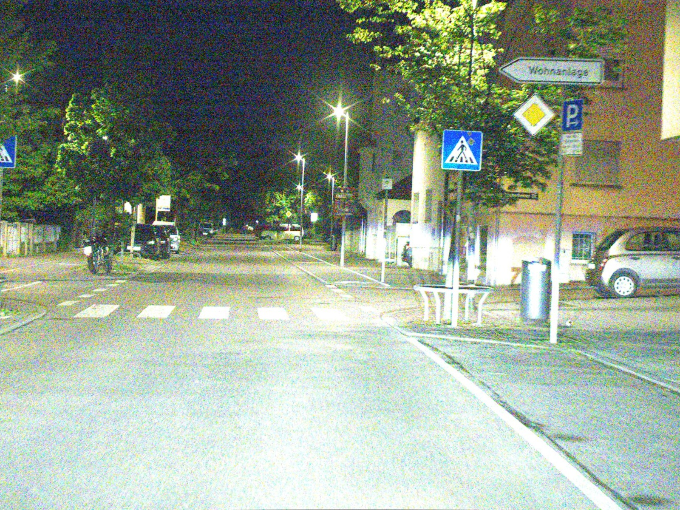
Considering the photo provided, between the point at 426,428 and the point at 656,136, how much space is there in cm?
2933

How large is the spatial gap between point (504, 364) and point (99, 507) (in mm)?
9388

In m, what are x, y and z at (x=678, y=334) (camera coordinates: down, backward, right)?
(1.17, -21.47, 5.01)

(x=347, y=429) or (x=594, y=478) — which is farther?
(x=347, y=429)

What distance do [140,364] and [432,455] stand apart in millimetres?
6479

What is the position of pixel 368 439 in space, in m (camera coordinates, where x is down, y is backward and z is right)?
(1.32, -10.47, 0.21)

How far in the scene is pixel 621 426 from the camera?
1155 centimetres

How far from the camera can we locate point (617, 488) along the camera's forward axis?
8755 mm

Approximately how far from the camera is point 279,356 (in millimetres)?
17155

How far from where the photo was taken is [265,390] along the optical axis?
535 inches

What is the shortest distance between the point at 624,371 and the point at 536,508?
852 cm

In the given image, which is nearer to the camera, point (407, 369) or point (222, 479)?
point (222, 479)

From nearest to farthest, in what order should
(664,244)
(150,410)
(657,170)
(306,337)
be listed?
(150,410) < (306,337) < (664,244) < (657,170)

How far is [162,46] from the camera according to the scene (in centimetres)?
4673

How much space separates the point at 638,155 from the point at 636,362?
22818 millimetres

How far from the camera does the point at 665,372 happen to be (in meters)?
15.9

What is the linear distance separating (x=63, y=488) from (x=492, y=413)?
4843mm

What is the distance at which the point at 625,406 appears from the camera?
1302 centimetres

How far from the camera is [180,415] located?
38.7ft

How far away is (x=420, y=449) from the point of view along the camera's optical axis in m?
10.2

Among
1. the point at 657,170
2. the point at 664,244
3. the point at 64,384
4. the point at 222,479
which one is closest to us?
the point at 222,479

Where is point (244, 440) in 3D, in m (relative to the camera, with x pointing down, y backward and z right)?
(1.32, -10.43, -0.68)

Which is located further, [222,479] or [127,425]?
[127,425]
